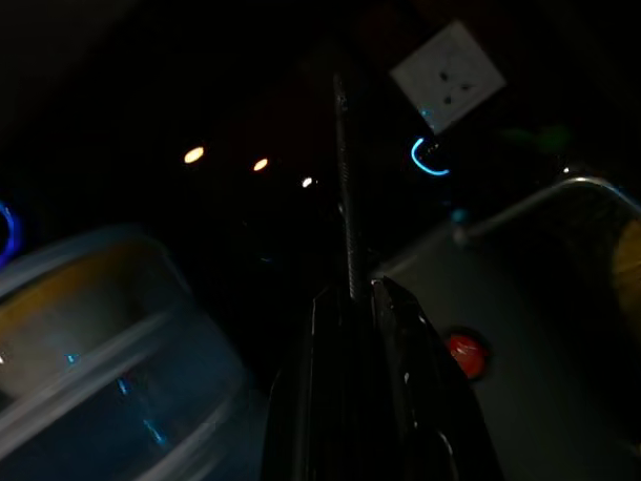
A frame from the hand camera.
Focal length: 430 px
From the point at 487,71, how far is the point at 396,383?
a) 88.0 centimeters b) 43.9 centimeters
b) 43.9 centimeters

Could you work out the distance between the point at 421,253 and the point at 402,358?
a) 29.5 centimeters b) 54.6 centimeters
a) 29.5 centimeters

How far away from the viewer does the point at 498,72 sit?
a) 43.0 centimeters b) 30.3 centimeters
a) 43.0 centimeters

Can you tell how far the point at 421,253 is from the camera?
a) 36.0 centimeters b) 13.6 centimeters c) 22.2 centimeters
a) 36.0 centimeters

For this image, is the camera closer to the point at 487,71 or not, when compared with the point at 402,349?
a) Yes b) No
b) No

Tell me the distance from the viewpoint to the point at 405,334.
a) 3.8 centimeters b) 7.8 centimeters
b) 7.8 centimeters

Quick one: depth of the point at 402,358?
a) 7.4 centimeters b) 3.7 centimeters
a) 7.4 centimeters

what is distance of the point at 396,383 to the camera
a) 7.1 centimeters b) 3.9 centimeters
a) 7.1 centimeters

